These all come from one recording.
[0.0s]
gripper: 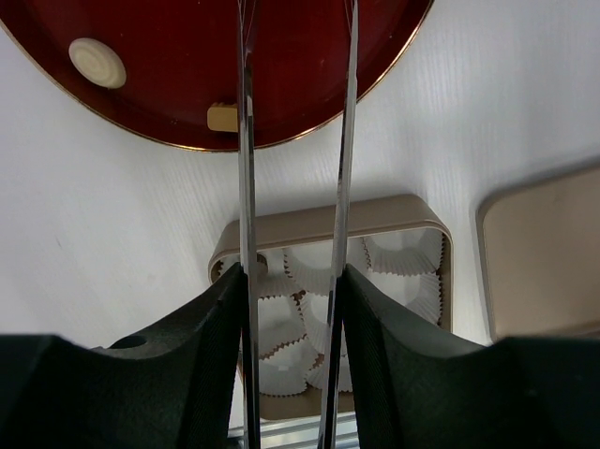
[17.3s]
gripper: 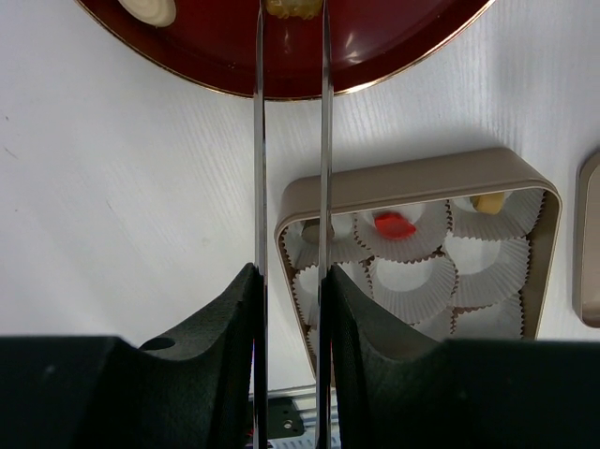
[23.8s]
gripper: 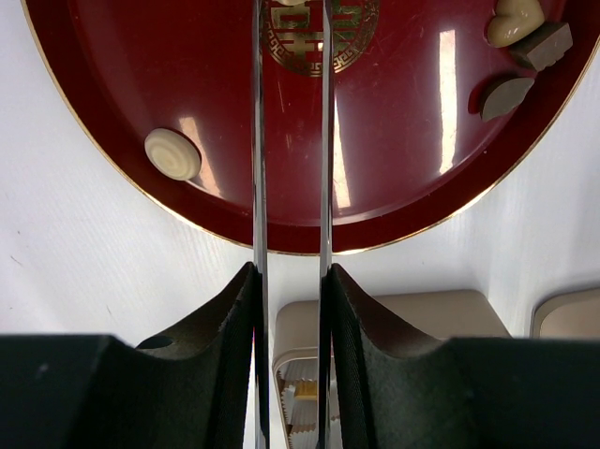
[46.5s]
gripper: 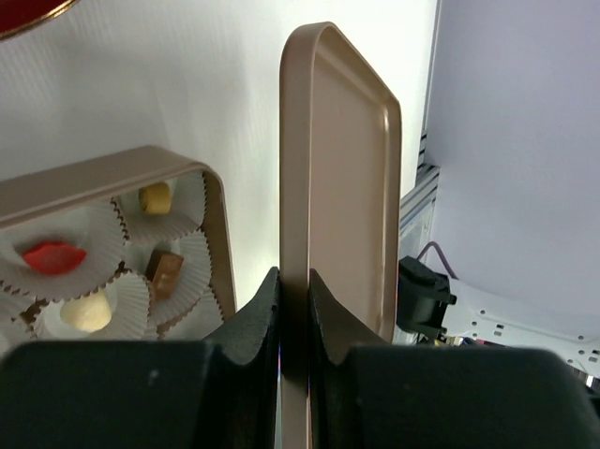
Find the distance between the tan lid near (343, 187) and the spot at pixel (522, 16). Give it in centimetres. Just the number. 54.5
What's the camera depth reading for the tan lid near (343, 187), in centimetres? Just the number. 20.1
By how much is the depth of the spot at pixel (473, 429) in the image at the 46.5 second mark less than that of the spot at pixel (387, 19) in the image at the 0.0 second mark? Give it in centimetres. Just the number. 22.1
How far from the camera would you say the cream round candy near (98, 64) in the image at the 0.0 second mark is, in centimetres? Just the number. 25.2
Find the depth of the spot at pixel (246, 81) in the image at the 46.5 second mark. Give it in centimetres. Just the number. 30.6
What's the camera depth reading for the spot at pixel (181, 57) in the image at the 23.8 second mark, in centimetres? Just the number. 21.9
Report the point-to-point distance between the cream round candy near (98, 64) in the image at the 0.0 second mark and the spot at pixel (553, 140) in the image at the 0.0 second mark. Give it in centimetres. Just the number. 34.8
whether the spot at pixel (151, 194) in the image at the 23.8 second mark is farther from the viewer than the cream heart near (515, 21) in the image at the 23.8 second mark yep
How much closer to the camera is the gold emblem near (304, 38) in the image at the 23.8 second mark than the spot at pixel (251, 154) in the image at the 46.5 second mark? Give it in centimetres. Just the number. 12.2
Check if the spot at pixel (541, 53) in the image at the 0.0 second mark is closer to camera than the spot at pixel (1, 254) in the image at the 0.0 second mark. yep
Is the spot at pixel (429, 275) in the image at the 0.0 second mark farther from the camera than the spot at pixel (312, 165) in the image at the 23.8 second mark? yep
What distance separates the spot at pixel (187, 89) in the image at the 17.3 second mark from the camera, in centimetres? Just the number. 25.5
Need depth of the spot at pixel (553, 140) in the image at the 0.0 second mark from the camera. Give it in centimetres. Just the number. 29.2
